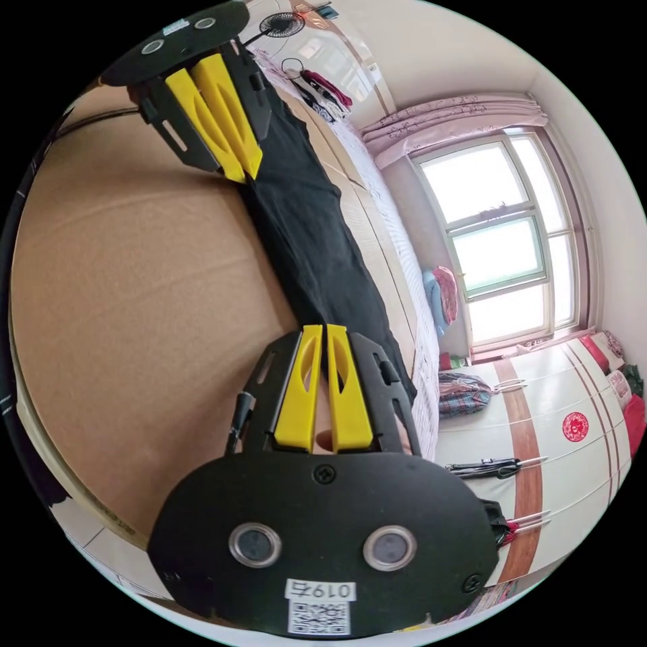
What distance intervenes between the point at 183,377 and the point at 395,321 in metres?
0.63

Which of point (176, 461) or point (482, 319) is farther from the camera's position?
point (482, 319)

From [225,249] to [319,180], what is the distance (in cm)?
31.4

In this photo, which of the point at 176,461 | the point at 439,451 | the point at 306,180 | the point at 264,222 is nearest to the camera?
the point at 176,461

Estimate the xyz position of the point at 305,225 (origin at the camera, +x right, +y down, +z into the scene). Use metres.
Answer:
(-0.027, -0.158, 0.265)

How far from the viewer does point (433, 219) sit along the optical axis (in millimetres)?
2237

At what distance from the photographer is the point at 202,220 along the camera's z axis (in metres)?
0.15

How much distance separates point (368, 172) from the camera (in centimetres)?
134.3

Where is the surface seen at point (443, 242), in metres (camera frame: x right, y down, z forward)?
(1.804, -1.288, 2.326)

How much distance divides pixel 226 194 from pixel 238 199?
17 millimetres

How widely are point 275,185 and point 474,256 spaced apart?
11.527ft

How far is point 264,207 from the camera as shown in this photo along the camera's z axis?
0.643 ft

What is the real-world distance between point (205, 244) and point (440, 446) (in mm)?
2717

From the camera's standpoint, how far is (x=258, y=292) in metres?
0.19

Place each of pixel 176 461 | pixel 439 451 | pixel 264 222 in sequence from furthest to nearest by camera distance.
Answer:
1. pixel 439 451
2. pixel 264 222
3. pixel 176 461

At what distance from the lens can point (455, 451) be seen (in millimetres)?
1611

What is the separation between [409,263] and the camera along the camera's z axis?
1573 mm

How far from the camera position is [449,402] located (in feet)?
6.60

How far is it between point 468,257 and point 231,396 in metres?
3.62

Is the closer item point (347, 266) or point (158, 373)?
point (158, 373)

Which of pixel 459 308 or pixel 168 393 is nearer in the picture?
pixel 168 393

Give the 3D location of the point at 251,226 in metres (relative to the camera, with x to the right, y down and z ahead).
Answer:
(-0.085, -0.121, 0.198)

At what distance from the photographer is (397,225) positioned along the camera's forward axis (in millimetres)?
1715
